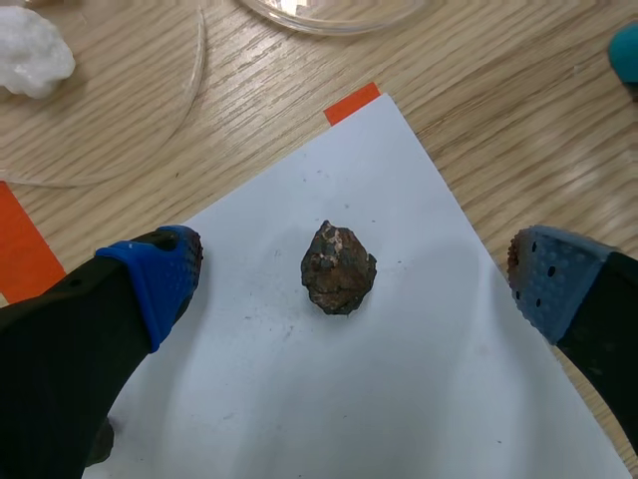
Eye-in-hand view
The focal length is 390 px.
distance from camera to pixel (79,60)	12.2 centimetres
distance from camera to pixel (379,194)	12.7 centimetres
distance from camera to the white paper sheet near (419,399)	12.8 centimetres
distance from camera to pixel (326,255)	10.5 centimetres
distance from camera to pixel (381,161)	12.7 centimetres
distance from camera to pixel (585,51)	13.1 centimetres
